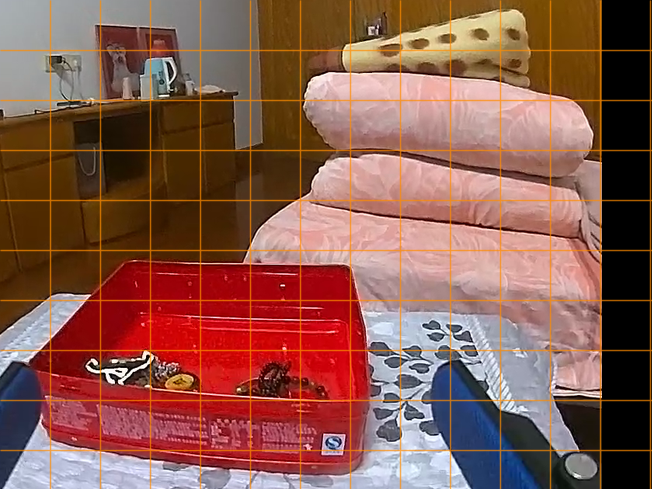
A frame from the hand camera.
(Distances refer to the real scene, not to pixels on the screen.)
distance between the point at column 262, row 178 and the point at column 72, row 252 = 1.7 metres
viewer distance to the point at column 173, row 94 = 2.5 metres
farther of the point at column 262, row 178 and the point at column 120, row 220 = the point at column 262, row 178
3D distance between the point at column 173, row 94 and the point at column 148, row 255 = 1.0 metres
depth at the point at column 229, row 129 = 3.0 metres
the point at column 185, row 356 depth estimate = 0.5 metres
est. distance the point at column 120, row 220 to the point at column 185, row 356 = 1.8 metres
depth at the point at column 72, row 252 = 1.9 metres
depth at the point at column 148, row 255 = 2.0 metres
